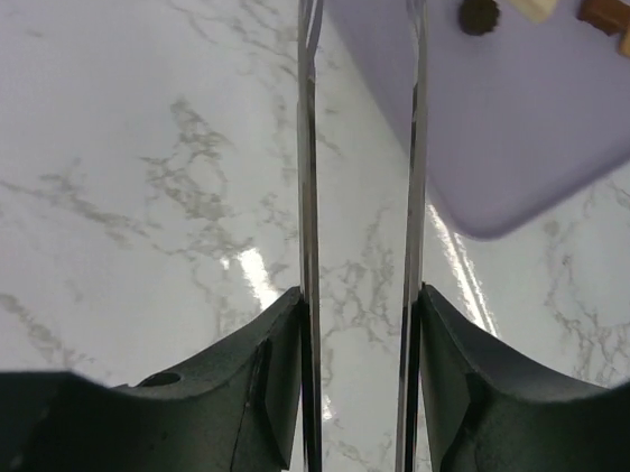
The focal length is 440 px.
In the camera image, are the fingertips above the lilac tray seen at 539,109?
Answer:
No.
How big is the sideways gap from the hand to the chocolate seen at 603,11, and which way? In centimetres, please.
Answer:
For the chocolate seen at 603,11: 17.6 centimetres right.
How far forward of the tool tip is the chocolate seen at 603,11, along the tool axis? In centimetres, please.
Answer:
25.0 centimetres or so.
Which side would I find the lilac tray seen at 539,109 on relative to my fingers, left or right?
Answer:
It's right for the lilac tray.
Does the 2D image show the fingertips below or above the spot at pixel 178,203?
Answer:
In the 2D image, the fingertips are below the spot at pixel 178,203.
